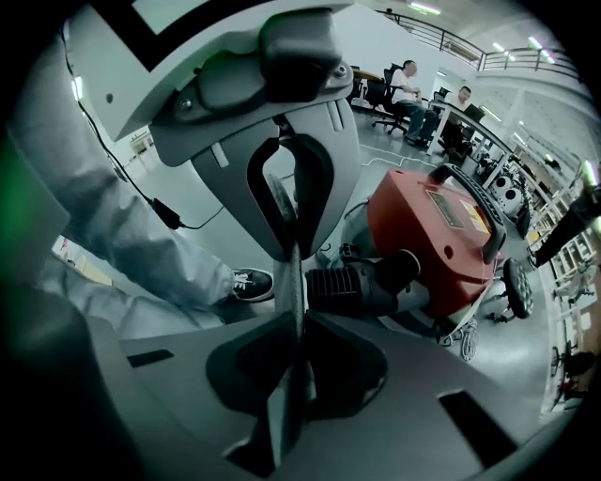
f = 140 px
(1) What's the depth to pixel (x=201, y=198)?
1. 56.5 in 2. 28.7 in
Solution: 2
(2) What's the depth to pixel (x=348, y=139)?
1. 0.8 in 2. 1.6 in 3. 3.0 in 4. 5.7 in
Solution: 3
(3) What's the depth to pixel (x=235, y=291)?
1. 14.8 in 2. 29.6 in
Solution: 1
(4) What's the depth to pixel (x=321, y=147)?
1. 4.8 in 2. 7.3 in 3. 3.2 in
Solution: 3
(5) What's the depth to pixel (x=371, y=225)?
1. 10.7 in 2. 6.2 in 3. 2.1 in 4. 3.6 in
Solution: 2
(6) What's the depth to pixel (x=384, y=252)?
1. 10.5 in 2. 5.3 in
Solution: 2
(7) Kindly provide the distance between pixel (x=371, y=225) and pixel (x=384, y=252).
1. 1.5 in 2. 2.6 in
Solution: 1
